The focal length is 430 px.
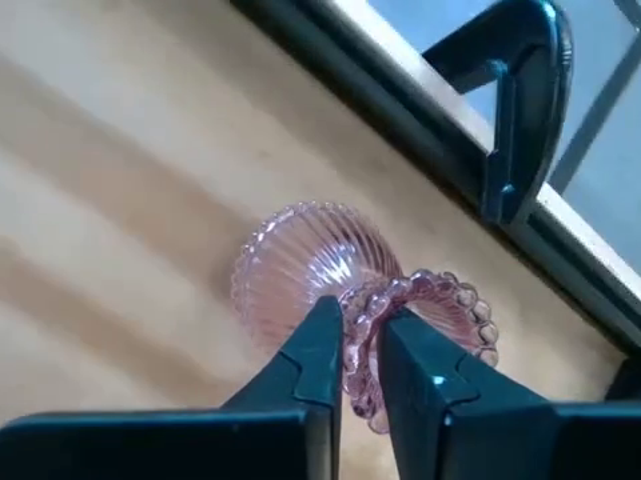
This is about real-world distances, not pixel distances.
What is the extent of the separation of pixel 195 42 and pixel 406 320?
13.4 centimetres

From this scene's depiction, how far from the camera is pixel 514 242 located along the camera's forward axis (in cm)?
19.9

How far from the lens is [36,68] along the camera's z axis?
0.482 ft

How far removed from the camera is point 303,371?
0.223 feet

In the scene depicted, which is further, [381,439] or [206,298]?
[381,439]

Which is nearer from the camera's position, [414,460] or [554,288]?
[414,460]

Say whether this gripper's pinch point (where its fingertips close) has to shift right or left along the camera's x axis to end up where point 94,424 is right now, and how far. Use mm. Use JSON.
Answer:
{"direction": "left", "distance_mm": 29}

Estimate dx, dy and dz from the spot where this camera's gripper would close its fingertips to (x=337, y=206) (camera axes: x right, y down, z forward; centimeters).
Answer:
(-0.5, -3.1, 5.8)

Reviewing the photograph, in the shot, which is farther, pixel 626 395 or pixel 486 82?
pixel 626 395

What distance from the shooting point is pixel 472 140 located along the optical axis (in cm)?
17.5

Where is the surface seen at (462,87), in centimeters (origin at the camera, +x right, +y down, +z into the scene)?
(6.4, -6.8, 19.3)

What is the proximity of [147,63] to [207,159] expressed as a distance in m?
0.040

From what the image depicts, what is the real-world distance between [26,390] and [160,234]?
0.069m

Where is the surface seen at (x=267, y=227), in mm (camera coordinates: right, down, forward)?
(-19, -5, 157)

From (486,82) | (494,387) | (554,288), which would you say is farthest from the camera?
(554,288)

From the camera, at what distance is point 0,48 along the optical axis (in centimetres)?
14.4

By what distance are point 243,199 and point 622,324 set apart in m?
0.197

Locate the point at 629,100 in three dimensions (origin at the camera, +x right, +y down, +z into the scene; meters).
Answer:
(0.932, -0.420, 1.283)

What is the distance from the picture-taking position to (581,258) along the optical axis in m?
0.204

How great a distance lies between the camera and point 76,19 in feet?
0.493

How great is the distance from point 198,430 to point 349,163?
0.157 meters

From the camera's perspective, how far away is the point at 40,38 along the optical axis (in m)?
0.147

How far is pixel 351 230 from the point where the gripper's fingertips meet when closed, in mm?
44

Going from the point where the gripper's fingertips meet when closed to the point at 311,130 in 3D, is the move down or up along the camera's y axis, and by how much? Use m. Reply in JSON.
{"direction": "up", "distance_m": 0.063}

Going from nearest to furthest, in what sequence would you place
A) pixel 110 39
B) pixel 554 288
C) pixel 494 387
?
1. pixel 494 387
2. pixel 110 39
3. pixel 554 288

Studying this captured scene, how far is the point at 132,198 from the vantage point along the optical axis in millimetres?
157

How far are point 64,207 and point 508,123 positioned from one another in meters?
0.168
